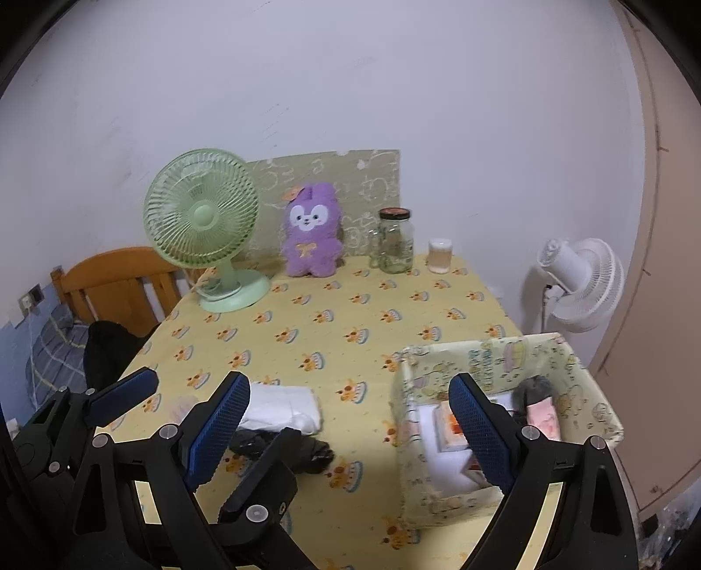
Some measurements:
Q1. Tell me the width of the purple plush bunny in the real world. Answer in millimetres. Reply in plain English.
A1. The physical width of the purple plush bunny comes out to 119 mm.

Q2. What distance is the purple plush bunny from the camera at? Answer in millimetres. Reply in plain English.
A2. In this image, the depth of the purple plush bunny is roughly 587 mm.

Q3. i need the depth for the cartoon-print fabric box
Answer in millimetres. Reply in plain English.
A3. From the look of it, the cartoon-print fabric box is 251 mm from the camera.

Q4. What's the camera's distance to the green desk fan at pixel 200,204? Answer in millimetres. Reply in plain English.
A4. The camera is separated from the green desk fan at pixel 200,204 by 365 mm.

